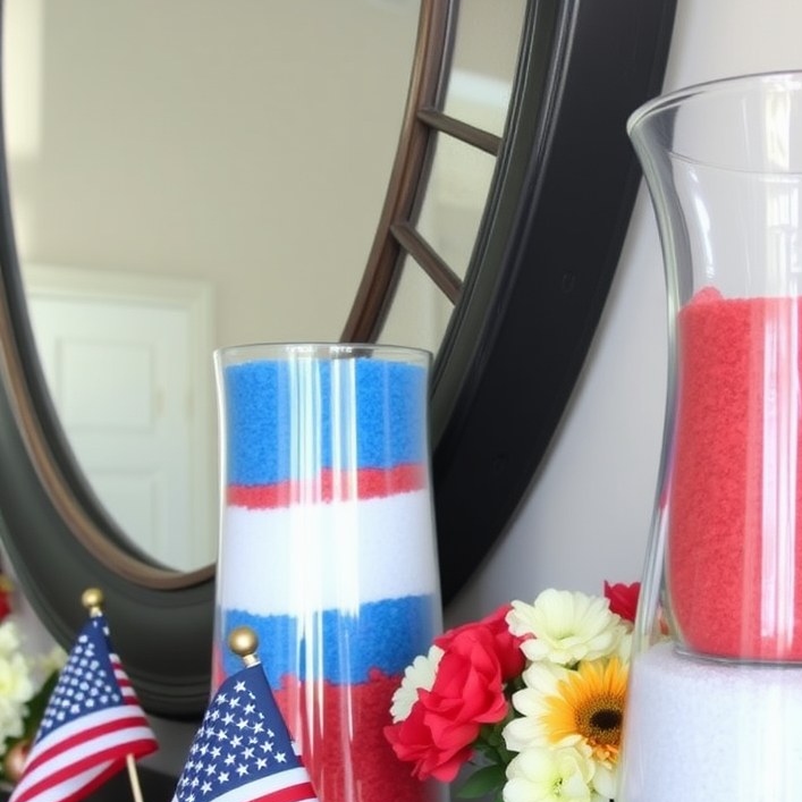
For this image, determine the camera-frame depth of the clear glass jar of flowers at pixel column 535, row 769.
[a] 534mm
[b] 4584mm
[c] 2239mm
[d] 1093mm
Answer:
[a] 534mm
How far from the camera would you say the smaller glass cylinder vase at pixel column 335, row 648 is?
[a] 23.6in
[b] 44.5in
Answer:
[a] 23.6in
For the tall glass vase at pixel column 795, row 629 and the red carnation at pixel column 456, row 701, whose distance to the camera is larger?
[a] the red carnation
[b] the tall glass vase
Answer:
[a] the red carnation
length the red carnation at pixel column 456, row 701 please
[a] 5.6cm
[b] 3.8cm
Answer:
[a] 5.6cm
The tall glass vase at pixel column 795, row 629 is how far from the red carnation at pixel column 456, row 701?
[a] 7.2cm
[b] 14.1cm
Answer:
[b] 14.1cm
